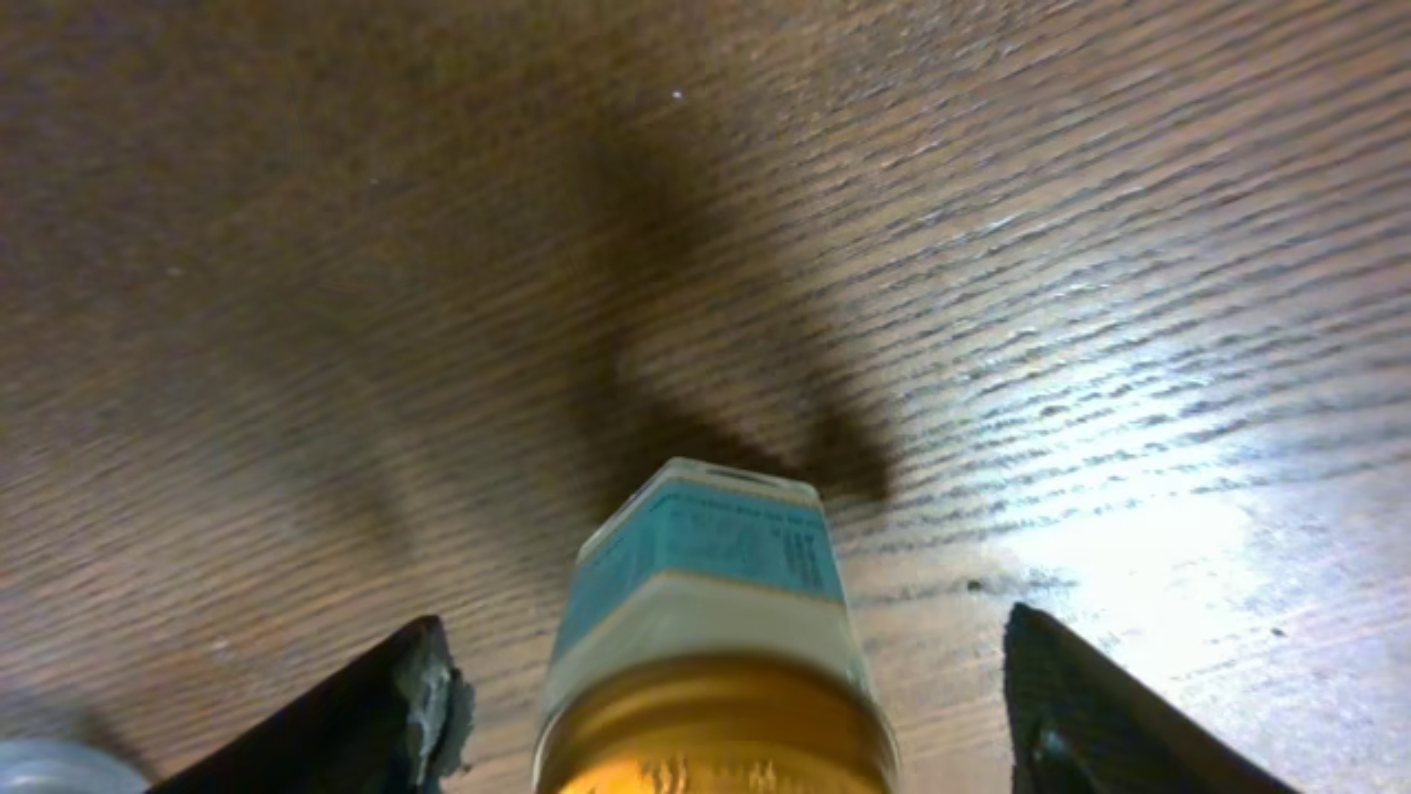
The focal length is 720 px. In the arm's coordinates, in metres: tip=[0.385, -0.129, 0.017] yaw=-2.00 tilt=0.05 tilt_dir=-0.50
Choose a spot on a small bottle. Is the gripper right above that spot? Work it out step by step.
Small bottle: pixel (708, 687)
Where the gripper would land: (698, 548)
Error right in the image ≈ 0.000 m
Error up in the image ≈ 0.013 m (measured parallel to the ground, though from here the point appears below the landing spot)
Image right, in the arm's axes = (cos(yaw), sin(yaw)) = (cos(-2.00), sin(-2.00)) = (-0.416, -0.909)
Image up, in the arm's axes = (-sin(yaw), cos(yaw)) = (0.909, -0.416)
Move = error right * image right + error up * image up = 0.000 * (-0.416, -0.909) + 0.013 * (0.909, -0.416) = (0.012, -0.005) m
Target = tip + move = (0.385, -0.129) + (0.012, -0.005) = (0.397, -0.134) m
Distance to move = sqrt(0.012^2 + (-0.005)^2) = 0.013 m
Lined up (within 0.02 m)? 0.013 < 0.02, so yes
